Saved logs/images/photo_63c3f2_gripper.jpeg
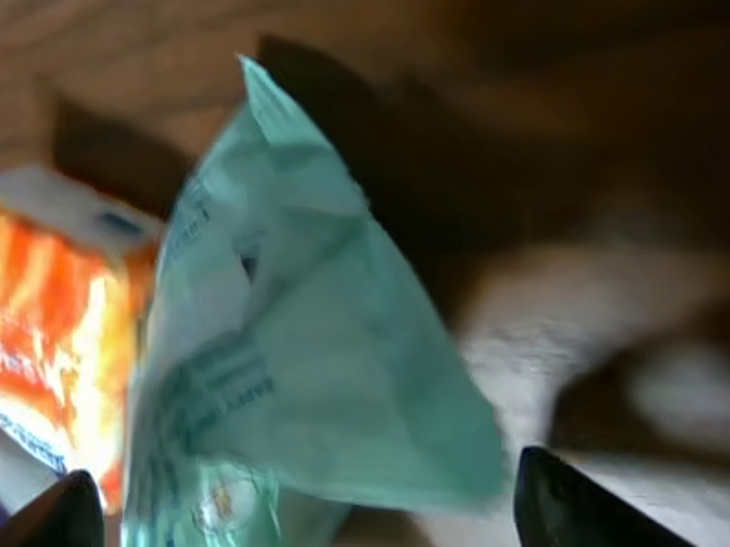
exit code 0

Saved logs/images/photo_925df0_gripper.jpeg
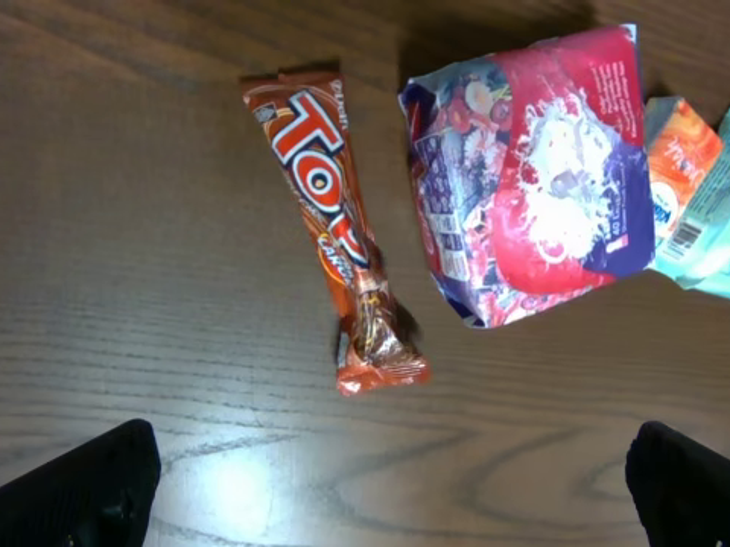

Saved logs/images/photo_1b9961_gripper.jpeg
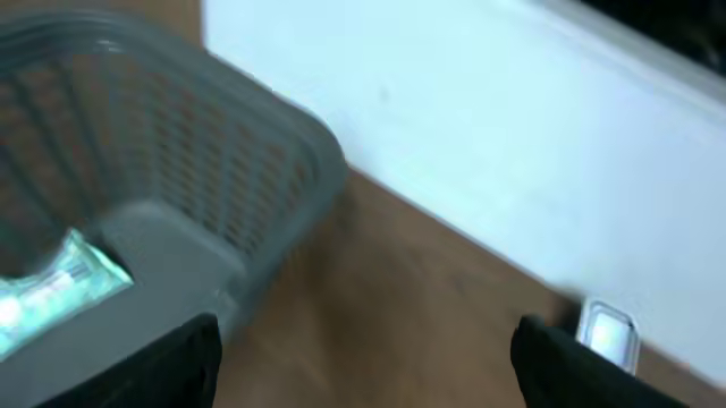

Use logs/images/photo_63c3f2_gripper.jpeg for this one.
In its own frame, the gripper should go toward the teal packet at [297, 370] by 0.1 centimetres to the right and 2.4 centimetres up.
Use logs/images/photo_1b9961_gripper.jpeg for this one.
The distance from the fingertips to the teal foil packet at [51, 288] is 43.5 centimetres.
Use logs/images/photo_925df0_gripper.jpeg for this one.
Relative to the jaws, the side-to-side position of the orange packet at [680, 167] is 17.5 centimetres to the right.
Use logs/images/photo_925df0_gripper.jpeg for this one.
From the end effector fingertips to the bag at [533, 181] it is 17.2 centimetres.
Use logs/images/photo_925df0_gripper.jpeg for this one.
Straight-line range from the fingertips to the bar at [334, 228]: 15.9 centimetres.
